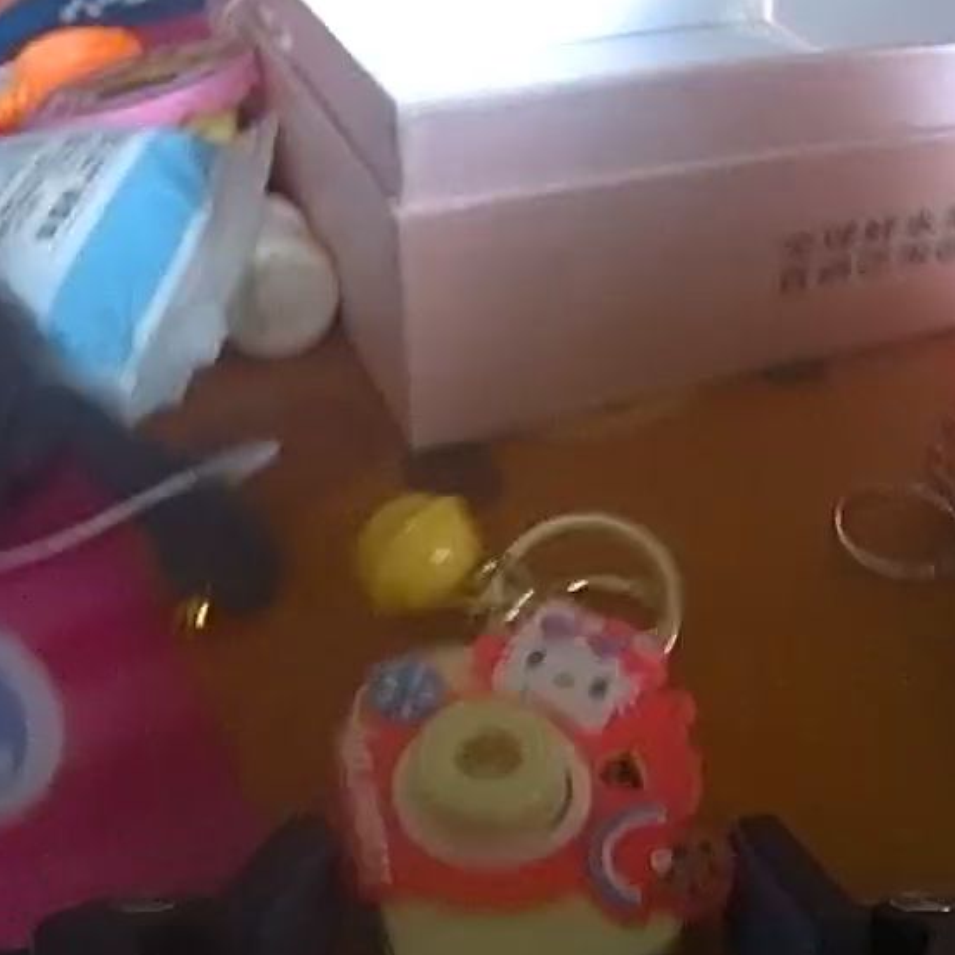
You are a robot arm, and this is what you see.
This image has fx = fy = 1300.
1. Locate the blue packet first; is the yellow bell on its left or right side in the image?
Right.
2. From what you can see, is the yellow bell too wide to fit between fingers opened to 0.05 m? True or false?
False.
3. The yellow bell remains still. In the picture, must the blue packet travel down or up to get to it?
Down.
